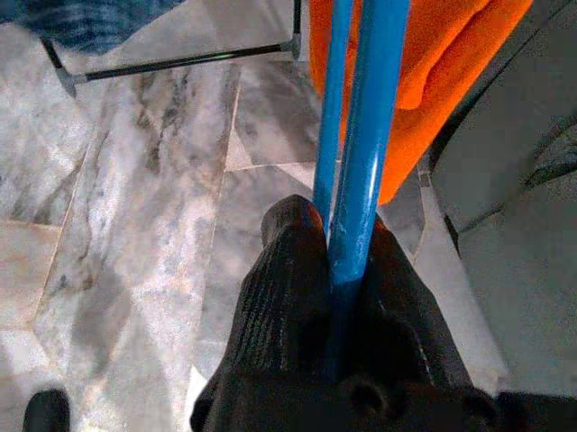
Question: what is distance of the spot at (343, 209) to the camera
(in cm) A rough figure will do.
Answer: 7 centimeters.

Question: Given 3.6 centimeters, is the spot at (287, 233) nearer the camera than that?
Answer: No.

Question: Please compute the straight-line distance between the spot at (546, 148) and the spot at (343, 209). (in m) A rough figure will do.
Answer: 0.56 meters.

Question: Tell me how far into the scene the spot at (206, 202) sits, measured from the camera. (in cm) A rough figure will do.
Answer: 78 centimeters.

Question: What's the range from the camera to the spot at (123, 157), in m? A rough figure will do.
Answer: 0.79 meters.

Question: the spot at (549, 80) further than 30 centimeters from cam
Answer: Yes.

